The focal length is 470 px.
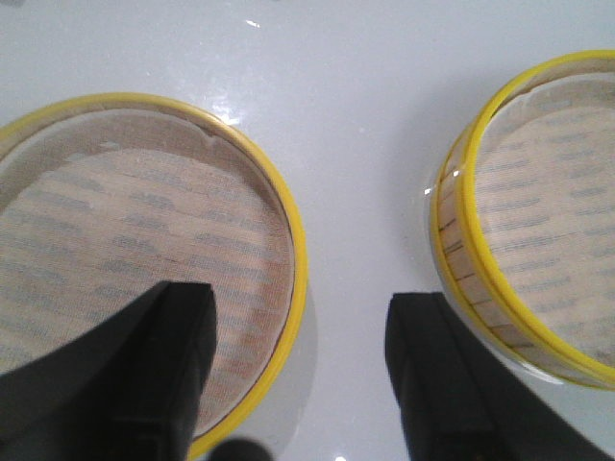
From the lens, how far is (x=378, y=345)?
32.1cm

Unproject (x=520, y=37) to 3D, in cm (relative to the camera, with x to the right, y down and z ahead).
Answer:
(18.0, -14.5, 40.3)

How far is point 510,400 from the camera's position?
0.248ft

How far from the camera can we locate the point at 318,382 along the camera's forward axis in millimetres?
312

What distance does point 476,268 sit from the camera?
0.284m

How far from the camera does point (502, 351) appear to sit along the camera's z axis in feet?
1.057

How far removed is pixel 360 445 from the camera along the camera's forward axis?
30.2 cm

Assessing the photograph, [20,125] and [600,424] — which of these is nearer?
[20,125]

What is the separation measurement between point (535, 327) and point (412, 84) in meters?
0.210

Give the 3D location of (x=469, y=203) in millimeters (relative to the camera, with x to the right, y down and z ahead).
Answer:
(98, -4, 287)

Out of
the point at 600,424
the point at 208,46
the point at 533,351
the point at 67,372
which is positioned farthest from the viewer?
the point at 208,46

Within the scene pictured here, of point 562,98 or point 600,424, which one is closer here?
point 600,424

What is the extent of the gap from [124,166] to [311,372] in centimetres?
18.9

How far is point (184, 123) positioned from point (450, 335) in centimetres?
26.2

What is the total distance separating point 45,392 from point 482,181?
12.13 inches

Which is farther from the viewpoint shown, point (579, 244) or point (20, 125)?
point (579, 244)

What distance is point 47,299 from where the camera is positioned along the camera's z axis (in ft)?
0.999

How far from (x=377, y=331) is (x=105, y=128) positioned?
230 mm

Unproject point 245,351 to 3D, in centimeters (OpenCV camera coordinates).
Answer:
(-3.8, 8.6, 28.5)

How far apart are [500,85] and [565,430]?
0.365 m

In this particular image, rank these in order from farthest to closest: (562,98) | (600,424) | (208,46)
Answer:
(208,46) → (562,98) → (600,424)

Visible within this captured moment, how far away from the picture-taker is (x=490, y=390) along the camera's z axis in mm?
79

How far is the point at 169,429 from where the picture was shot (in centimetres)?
7.8
